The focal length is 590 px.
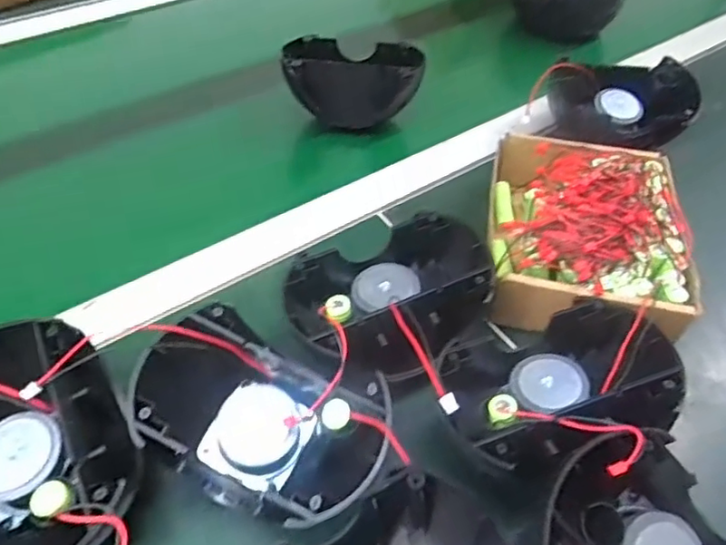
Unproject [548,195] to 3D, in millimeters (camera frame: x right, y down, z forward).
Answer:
(139, -58, 440)

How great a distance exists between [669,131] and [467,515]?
39.1cm

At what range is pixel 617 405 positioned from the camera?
31.6cm

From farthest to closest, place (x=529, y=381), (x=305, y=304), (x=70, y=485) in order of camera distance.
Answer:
(x=305, y=304)
(x=529, y=381)
(x=70, y=485)

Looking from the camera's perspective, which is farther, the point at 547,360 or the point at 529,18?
the point at 529,18

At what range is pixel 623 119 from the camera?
53.5cm

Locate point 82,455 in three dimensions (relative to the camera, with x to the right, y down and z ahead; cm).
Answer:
(-14.0, 9.1, 30.4)

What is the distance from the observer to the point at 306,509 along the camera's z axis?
0.291m

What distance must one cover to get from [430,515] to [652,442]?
0.116 m

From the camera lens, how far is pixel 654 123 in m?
0.524

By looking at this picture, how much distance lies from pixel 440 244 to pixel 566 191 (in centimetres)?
10.5

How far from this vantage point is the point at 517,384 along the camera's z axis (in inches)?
13.72

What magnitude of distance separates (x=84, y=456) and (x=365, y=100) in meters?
0.378

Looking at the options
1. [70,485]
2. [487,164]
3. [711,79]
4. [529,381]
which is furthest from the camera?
[711,79]

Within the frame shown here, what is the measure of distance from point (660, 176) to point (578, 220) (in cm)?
10.2

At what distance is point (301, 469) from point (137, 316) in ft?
0.556

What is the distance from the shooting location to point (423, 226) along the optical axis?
16.55 inches

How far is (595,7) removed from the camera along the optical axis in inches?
27.34

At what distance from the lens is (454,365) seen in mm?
347

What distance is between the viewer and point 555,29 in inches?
29.07

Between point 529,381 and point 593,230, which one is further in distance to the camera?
point 593,230

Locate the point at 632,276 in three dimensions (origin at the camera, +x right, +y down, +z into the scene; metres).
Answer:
(0.185, 0.002, 0.405)
